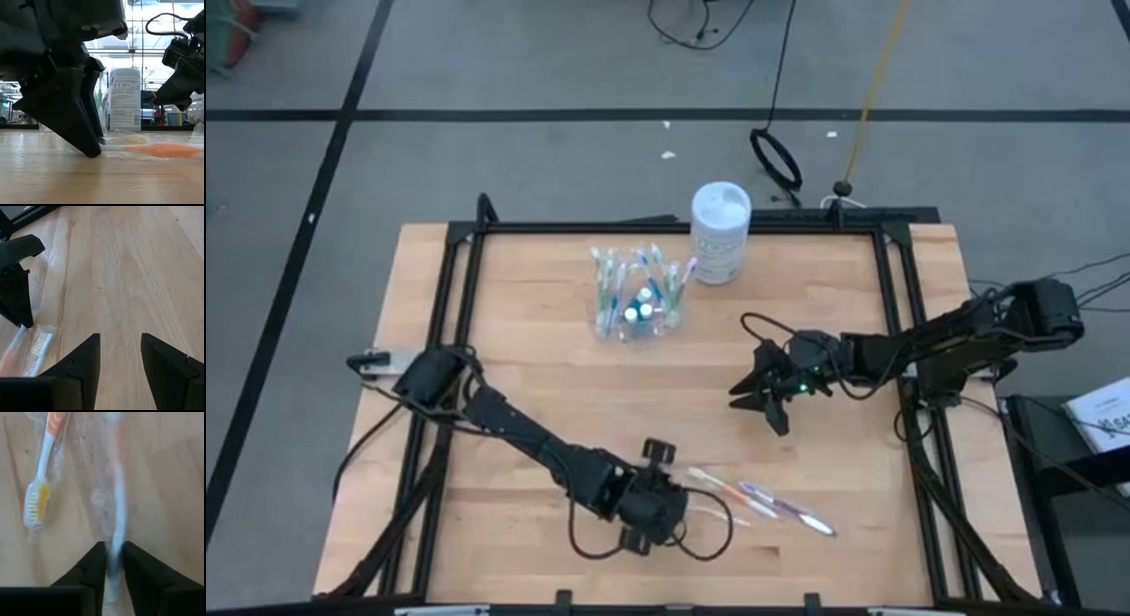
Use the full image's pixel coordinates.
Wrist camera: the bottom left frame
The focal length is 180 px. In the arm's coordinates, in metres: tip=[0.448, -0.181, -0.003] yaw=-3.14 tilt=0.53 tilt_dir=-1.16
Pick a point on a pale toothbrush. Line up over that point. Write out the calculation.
Pale toothbrush: at (114, 560)
Where the gripper would land: (113, 547)
Offset right in the picture ≈ 0.002 m
Offset up in the picture ≈ -0.006 m
Picture right, in the arm's axes = (cos(yaw), sin(yaw)) = (cos(-3.14), sin(-3.14)) = (-1.000, -0.002)
Picture up, in the arm's axes = (-sin(yaw), cos(yaw)) = (0.002, -1.000)
Move = offset right × picture right + offset up × picture up = 0.002 × (-1.000, -0.002) + (-0.006) × (0.002, -1.000) = (-0.002, 0.006) m
Target = tip + move = (0.448, -0.181) + (-0.002, 0.006) = (0.446, -0.175) m
Length of the move = √((-0.002)² + 0.006²) = 0.006 m
Lined up before moving (within 0.02 m)? 0.006 < 0.02, so yes
